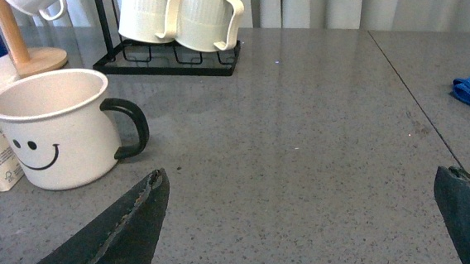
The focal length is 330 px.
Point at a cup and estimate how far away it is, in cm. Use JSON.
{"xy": [58, 127], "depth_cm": 26.9}
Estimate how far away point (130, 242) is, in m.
0.08
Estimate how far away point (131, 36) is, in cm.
47.6
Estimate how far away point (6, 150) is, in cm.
30.2
